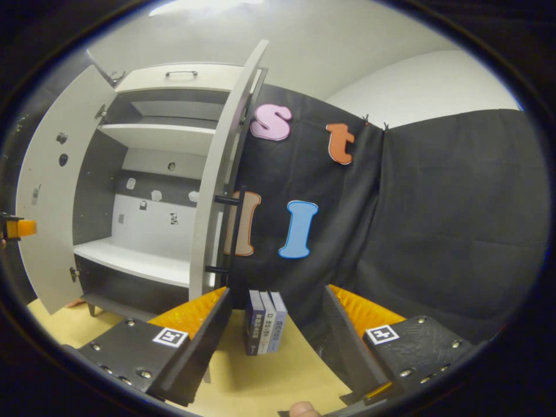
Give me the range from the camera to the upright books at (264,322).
0.480 metres
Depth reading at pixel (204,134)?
0.423 metres
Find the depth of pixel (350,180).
0.864 metres
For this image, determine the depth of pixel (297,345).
0.610 metres
